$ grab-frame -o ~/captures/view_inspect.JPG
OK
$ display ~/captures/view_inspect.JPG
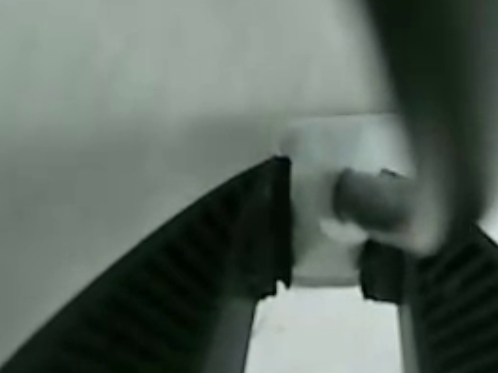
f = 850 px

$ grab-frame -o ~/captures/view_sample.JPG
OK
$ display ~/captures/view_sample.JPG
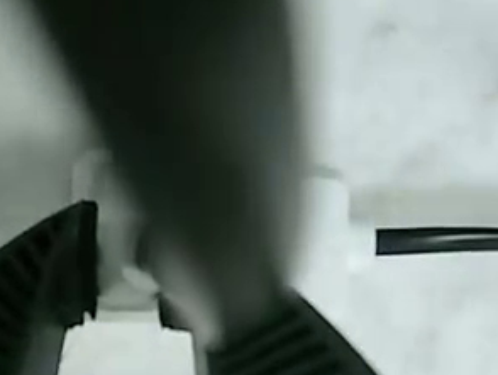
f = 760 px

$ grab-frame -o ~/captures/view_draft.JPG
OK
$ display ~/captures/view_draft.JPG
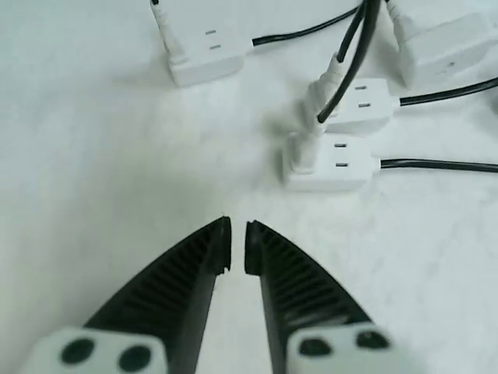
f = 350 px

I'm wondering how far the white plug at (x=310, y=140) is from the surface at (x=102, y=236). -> about 132 millimeters
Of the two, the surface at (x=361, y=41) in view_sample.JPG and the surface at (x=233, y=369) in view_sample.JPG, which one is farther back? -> the surface at (x=361, y=41) in view_sample.JPG
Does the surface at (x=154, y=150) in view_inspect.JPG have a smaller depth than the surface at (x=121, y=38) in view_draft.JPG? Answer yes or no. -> yes
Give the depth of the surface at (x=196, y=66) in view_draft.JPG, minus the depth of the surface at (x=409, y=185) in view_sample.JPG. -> 52 millimeters
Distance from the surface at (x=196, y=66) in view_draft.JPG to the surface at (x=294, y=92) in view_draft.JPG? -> about 66 millimeters
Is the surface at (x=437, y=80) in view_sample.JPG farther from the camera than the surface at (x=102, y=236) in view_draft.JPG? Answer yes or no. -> no
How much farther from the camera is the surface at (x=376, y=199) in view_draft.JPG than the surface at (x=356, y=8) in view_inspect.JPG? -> 47 millimeters
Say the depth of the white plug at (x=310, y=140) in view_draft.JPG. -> about 191 millimeters
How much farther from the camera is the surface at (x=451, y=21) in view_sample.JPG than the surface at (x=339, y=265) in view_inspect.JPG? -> 37 millimeters
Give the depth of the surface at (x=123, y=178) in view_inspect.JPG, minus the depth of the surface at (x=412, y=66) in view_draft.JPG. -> -44 millimeters
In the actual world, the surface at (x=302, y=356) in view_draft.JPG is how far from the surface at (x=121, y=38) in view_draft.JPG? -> about 246 millimeters
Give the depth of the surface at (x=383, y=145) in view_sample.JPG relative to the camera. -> about 162 millimeters
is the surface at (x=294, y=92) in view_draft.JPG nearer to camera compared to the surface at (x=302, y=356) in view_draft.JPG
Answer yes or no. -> no
